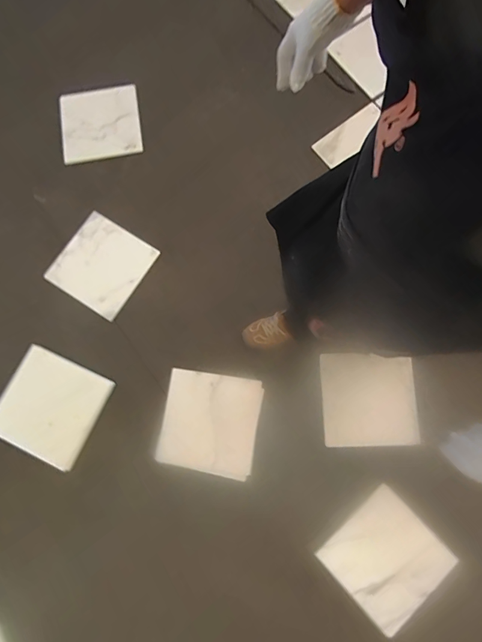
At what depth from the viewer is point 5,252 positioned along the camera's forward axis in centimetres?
172.6

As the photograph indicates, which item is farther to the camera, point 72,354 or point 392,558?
point 72,354

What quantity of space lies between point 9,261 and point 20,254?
0.06 meters

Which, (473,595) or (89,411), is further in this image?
(473,595)

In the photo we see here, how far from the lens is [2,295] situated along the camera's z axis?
1.84 meters

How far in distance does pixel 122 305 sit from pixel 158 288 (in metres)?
0.20

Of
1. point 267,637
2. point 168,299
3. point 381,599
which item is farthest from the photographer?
point 267,637

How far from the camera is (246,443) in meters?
1.24

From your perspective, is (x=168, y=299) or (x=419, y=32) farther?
(x=168, y=299)

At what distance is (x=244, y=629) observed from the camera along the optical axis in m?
1.89

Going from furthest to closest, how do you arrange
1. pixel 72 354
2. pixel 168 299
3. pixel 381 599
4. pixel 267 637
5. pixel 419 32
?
pixel 267 637 → pixel 168 299 → pixel 72 354 → pixel 381 599 → pixel 419 32

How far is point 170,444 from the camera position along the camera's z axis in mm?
1174

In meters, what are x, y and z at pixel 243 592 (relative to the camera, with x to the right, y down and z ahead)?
(0.012, 1.502, 2.020)

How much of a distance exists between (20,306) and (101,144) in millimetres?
988

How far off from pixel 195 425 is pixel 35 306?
1390mm

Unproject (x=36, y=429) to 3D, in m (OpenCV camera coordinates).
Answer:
(-0.664, 0.353, 1.191)

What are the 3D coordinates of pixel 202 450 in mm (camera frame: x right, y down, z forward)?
(-128, 429, 1205)

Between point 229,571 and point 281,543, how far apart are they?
0.35m

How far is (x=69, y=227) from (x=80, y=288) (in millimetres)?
664

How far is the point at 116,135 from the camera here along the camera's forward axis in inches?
63.53

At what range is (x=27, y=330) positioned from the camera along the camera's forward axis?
2083 mm

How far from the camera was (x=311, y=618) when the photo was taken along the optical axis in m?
1.83

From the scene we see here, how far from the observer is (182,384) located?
121.4 cm
